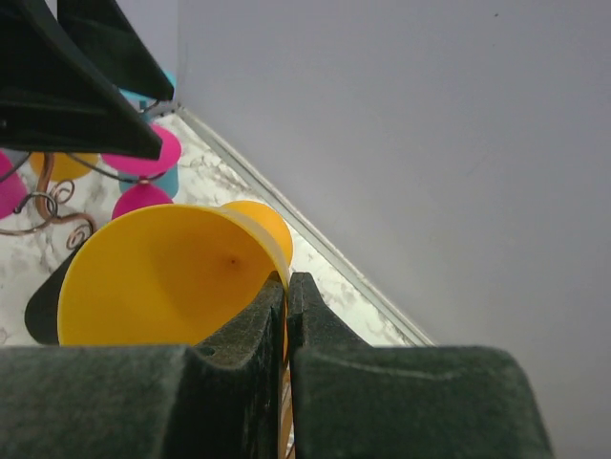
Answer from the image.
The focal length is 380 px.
Input: For the spot at (446, 248) and the spot at (481, 77), whose distance to the camera is larger?
Output: spot at (446, 248)
Input: How far away from the viewer does the spot at (499, 342) sit? [centimetres] Digits only.
Output: 63.2
Input: camera to the spot at (554, 314) distance pls
[centimetres] Digits only.
Output: 54.1
Input: Find the depth of the spot at (127, 221). [centimetres] Digits only.
Output: 14.3
Input: camera to the spot at (103, 23) distance pls
[centimetres] Digits only.
Output: 24.3
Input: Measure the straight-line distance from the spot at (554, 314) to the spot at (499, 342). [centimetres] Digits only.
Output: 11.8
